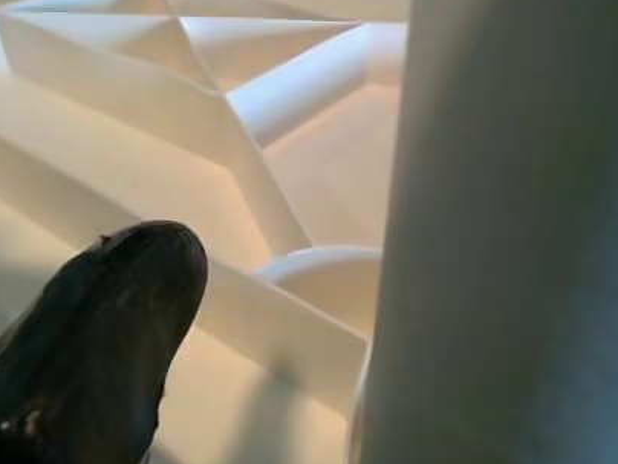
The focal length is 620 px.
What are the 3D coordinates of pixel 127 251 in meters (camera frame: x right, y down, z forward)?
(-0.023, 0.002, 0.080)

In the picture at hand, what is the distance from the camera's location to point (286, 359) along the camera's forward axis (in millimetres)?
138

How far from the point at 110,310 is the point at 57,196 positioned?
11.8cm

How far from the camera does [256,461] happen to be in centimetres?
12.9

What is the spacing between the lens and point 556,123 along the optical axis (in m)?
0.07

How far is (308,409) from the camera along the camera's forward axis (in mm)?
136

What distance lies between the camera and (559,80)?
2.79 inches

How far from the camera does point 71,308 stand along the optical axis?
70 mm

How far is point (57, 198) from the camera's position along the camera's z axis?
177 mm

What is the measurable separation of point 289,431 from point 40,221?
0.10 meters

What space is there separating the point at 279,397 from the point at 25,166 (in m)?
0.10

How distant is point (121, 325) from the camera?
7.2cm

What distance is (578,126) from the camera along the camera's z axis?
0.232ft

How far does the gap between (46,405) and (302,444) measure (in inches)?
3.10

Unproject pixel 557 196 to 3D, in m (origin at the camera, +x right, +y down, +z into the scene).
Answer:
(0.031, -0.004, 0.075)

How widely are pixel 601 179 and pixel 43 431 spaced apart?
64 mm

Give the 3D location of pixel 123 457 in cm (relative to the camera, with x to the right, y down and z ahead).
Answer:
(-2.0, 2.4, 6.9)
